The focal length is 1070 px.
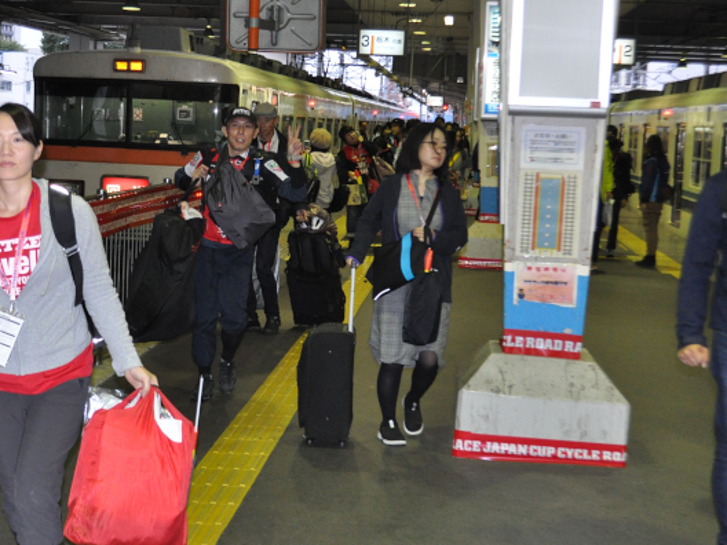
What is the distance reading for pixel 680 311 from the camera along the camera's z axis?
160 inches

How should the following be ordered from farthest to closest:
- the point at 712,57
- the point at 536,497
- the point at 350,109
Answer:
the point at 712,57 > the point at 350,109 > the point at 536,497

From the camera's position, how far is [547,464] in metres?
5.50

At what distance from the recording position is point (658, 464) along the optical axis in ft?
18.3

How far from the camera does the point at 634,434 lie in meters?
6.15

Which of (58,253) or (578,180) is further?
(578,180)

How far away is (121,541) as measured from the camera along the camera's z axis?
3297 millimetres

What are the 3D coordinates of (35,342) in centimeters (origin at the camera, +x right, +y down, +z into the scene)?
(-103, 22, 331)

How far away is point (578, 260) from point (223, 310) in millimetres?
2134

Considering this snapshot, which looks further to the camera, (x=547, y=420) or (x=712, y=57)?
(x=712, y=57)

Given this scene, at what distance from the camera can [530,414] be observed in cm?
548

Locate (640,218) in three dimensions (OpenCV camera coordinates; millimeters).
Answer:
(5719, -1123, 22236)

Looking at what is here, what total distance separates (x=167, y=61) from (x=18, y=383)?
1005 centimetres

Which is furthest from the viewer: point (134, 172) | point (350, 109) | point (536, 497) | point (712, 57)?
point (712, 57)

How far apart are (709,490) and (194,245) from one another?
2966 millimetres

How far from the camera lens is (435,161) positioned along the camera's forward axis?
553cm

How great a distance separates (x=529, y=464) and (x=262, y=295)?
12.7 feet

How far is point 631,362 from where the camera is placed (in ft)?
26.3

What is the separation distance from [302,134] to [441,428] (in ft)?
45.0

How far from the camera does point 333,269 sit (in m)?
8.54

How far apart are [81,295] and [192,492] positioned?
170 cm

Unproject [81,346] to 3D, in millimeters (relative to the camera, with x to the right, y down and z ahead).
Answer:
(-919, 240, 3456)

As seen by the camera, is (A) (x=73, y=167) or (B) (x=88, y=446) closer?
(B) (x=88, y=446)
